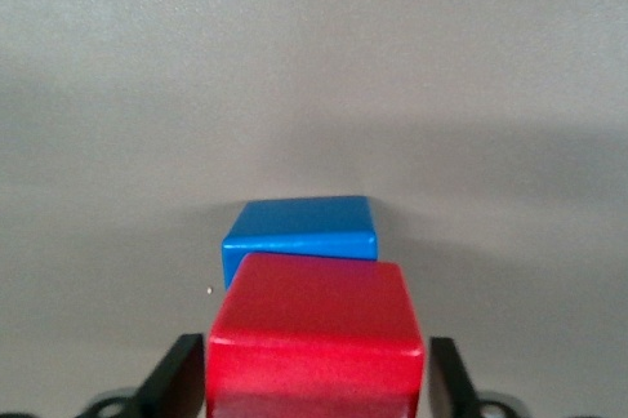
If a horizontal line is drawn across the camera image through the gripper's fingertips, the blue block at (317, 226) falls above it.
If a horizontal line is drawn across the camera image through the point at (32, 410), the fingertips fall above it.
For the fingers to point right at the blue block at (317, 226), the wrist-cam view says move up.
